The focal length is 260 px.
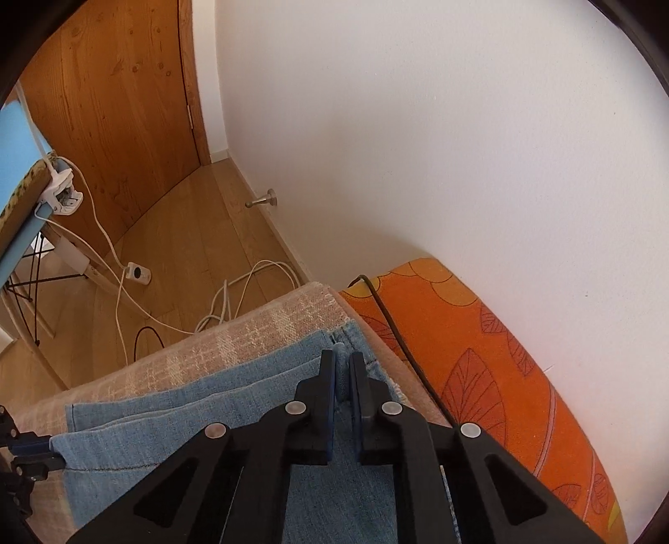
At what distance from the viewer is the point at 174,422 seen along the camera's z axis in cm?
10.4

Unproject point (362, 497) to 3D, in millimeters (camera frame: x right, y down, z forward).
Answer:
(11, 89, 83)

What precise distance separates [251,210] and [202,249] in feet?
0.696

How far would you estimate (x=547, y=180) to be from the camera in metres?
0.100

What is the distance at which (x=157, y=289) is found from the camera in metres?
0.566

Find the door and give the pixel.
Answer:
(113, 105)

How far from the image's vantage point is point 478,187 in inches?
5.76

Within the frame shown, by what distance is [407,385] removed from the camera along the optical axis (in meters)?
0.133

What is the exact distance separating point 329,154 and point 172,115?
3.464 ft

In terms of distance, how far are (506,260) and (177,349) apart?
232 millimetres

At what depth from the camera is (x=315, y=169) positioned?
349mm

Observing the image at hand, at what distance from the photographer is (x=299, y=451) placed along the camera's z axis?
6.4cm

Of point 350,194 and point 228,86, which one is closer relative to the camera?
point 350,194

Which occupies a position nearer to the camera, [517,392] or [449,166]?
[517,392]

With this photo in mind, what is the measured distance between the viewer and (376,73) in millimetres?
170

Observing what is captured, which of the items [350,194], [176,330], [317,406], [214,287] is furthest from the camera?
[214,287]

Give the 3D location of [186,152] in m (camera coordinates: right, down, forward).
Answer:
(-0.729, -0.659, 0.975)

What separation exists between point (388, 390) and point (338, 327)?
2.57 inches
